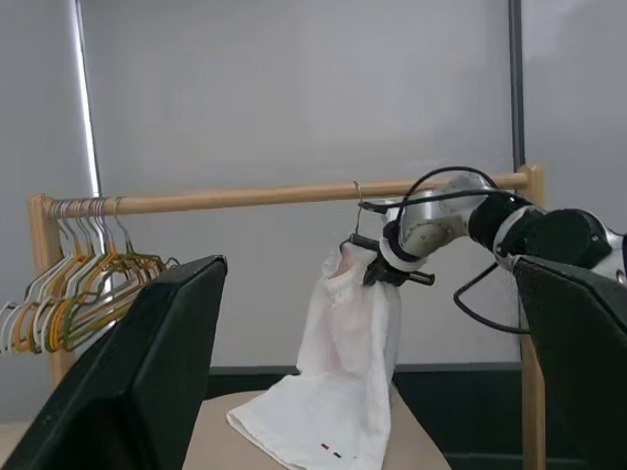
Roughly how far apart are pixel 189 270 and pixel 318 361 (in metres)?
0.63

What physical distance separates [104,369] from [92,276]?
648 mm

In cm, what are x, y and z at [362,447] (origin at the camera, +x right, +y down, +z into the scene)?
(5.7, 24.9, 49.8)

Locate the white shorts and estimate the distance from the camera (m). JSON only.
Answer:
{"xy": [346, 401], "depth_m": 0.604}

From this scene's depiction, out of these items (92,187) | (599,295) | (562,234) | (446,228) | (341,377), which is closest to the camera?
(599,295)

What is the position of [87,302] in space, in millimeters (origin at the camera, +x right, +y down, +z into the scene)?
(-314, 95, 610)

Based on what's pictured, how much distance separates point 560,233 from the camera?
1.133 ft

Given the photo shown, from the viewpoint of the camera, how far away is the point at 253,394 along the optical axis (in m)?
0.67

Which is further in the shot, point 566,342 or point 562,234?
point 562,234

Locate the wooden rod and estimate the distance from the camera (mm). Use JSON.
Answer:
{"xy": [240, 196], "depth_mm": 715}

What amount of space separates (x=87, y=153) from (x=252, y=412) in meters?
1.01

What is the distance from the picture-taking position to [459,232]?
468 millimetres

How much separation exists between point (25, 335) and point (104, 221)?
0.21 m

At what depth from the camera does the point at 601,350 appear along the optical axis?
7.2cm

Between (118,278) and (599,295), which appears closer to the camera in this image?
(599,295)

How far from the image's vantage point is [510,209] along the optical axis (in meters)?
0.40

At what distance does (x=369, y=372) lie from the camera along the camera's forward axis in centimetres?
55.6

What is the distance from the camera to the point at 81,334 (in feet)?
1.91

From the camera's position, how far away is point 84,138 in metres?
1.29
